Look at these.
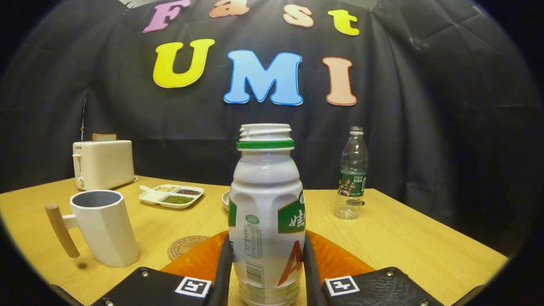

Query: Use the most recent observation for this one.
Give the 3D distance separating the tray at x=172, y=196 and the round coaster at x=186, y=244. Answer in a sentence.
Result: Measured in 3D, the distance from the tray at x=172, y=196 to the round coaster at x=186, y=244 is 226 millimeters.
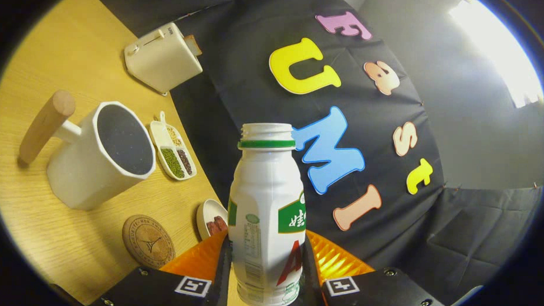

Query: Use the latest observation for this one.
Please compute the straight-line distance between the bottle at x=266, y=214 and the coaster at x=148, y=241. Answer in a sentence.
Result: The 3D distance between the bottle at x=266, y=214 and the coaster at x=148, y=241 comes to 182 millimeters.
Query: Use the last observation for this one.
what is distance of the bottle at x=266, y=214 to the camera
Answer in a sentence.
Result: The image puts the bottle at x=266, y=214 at a depth of 101 millimeters.
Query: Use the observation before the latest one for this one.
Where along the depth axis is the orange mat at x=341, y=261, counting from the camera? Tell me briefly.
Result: The orange mat at x=341, y=261 sits 88 millimeters from the camera.
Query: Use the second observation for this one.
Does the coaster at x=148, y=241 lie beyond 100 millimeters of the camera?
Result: yes
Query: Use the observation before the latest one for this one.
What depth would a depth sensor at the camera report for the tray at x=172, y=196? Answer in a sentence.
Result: Measured from the camera, the tray at x=172, y=196 is 416 millimeters away.
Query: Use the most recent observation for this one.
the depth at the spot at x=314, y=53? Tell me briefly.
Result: The depth of the spot at x=314, y=53 is 693 millimeters.
